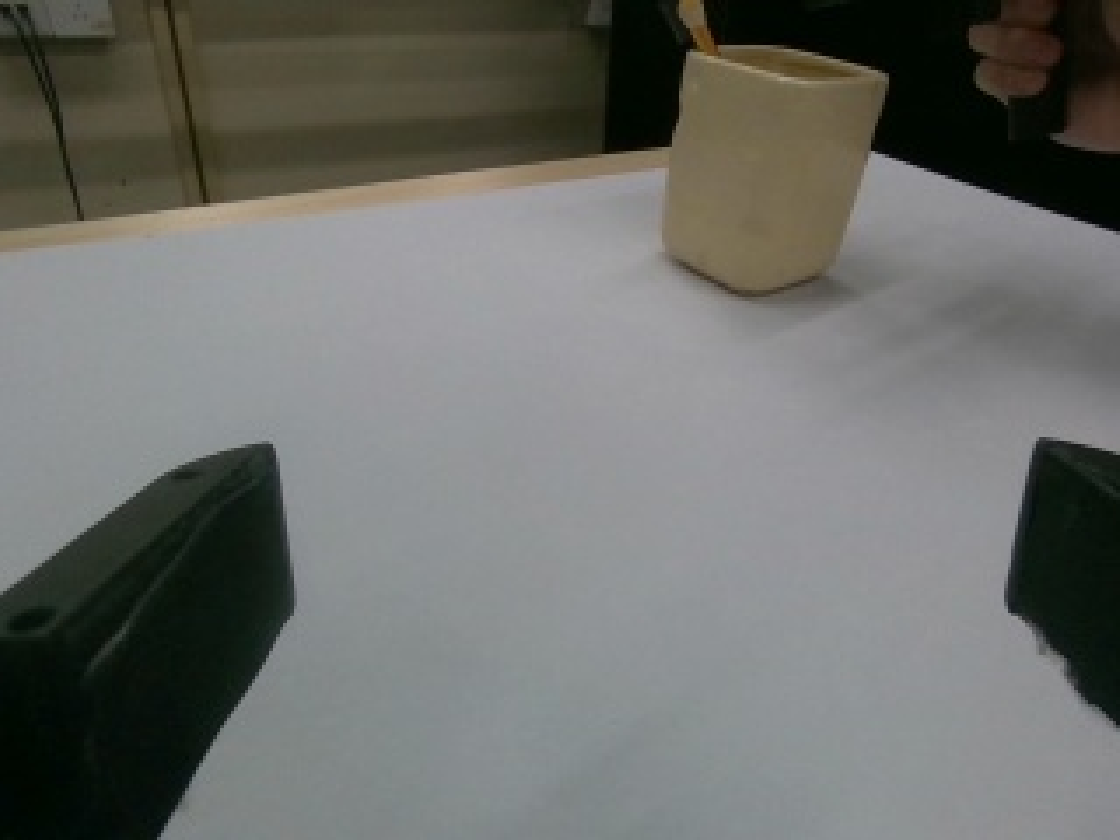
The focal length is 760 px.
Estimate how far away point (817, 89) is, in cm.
34.3
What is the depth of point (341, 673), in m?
0.194
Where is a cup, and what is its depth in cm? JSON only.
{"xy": [782, 106], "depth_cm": 34.8}
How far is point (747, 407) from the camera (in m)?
0.316
